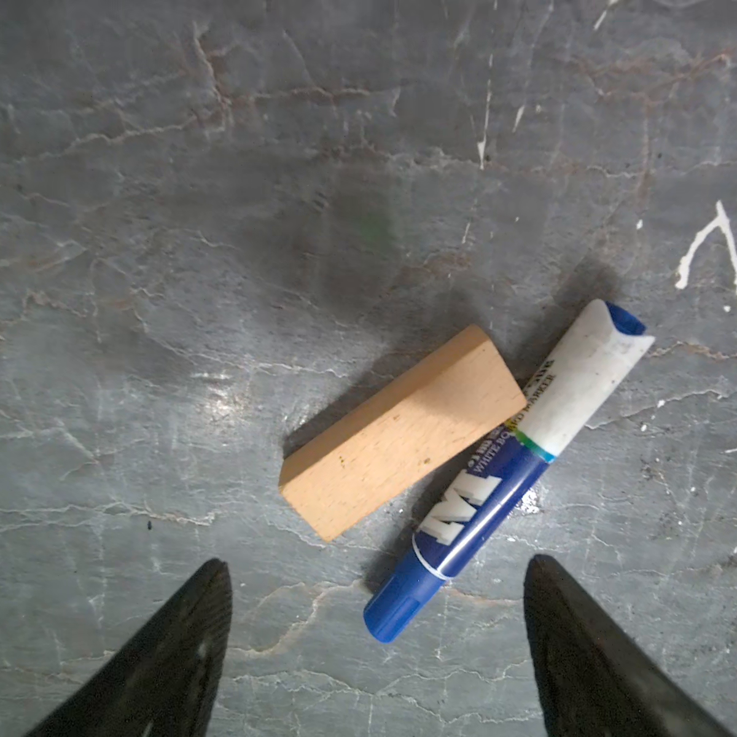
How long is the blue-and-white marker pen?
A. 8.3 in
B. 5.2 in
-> B.
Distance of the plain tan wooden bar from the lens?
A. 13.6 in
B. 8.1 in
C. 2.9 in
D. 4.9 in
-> D.
